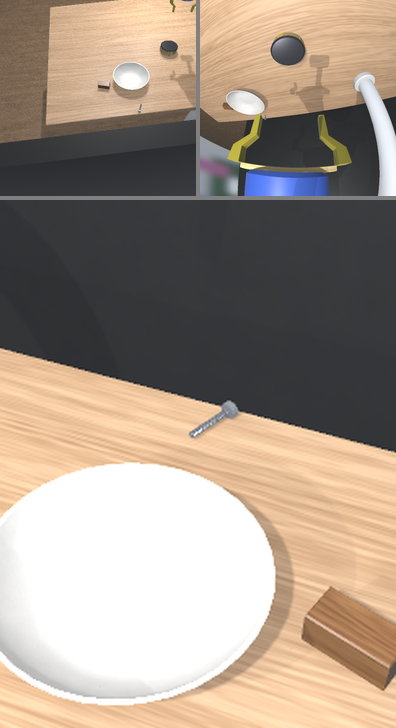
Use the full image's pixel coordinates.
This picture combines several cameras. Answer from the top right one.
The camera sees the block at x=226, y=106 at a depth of 0.450 m.
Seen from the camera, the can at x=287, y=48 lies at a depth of 0.247 m.
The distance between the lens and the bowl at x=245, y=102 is 0.457 m.
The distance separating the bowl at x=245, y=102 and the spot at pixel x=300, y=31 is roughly 0.368 m.
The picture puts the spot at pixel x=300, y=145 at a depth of 0.767 m.
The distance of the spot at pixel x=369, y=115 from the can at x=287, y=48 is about 0.826 m.
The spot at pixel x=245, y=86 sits 0.389 m from the camera.
